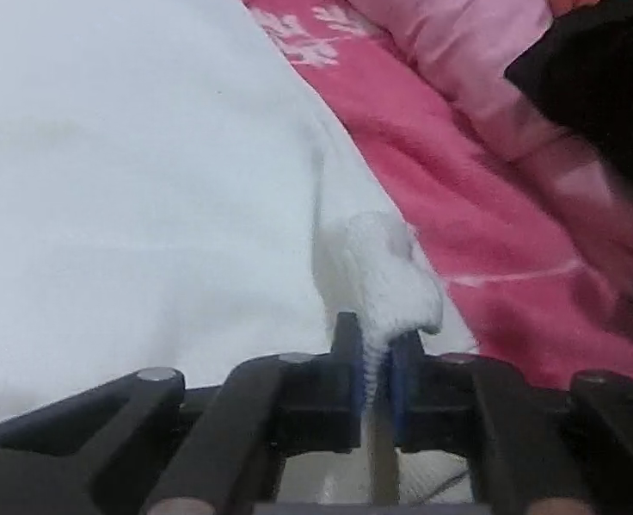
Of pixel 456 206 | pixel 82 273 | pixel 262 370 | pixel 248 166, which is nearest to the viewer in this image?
pixel 262 370

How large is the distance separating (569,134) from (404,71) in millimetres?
109

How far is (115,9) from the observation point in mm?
290

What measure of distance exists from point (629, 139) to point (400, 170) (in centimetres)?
11.5

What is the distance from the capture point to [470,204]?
12.60 inches

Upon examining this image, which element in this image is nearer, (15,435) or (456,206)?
(15,435)

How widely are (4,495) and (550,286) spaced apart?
284mm

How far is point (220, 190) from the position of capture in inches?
9.69

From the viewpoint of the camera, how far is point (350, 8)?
40.1cm

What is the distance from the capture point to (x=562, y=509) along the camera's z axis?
6.2 cm

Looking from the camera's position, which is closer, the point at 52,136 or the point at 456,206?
the point at 52,136

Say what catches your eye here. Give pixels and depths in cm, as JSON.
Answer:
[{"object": "bed", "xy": [435, 191], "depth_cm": 31.7}, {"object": "white garment", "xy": [4, 121], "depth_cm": 23.6}]

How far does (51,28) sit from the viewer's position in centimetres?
27.0

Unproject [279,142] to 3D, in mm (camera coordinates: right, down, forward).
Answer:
(-16, -48, 267)

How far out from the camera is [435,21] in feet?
1.15

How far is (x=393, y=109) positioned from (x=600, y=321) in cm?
15.9

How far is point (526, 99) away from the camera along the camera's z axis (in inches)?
12.70

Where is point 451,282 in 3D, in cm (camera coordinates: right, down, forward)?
(6.1, 1.2, 28.7)
